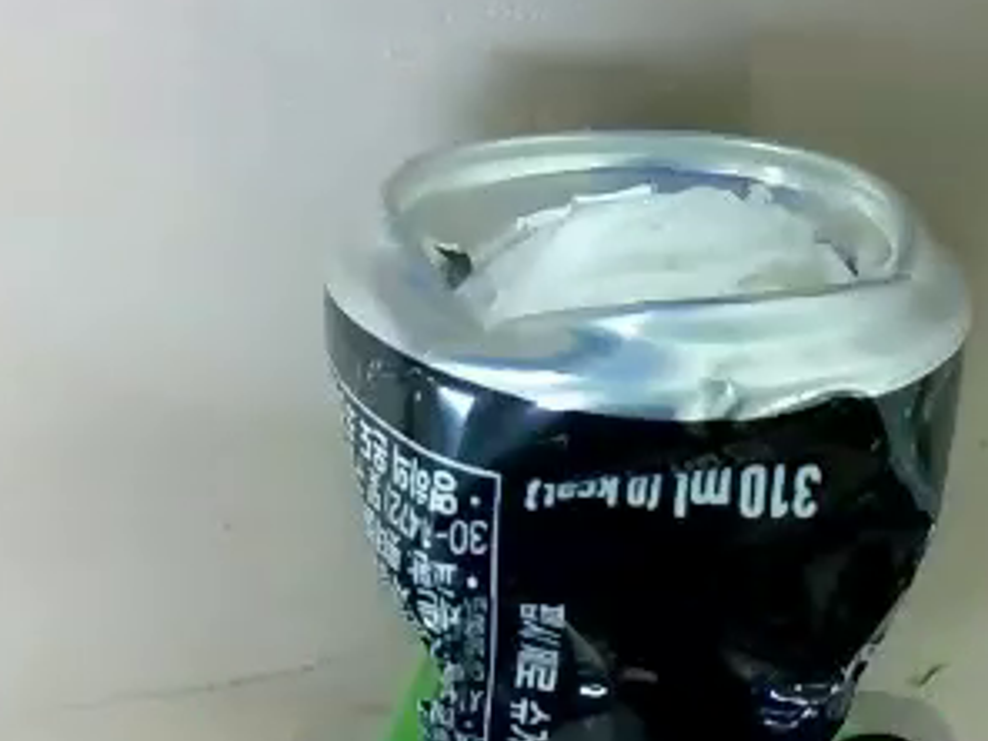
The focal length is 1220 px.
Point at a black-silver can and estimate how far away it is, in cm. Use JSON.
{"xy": [645, 515], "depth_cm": 8.7}
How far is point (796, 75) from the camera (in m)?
0.128
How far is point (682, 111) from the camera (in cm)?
13.1
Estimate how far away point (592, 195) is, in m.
0.105
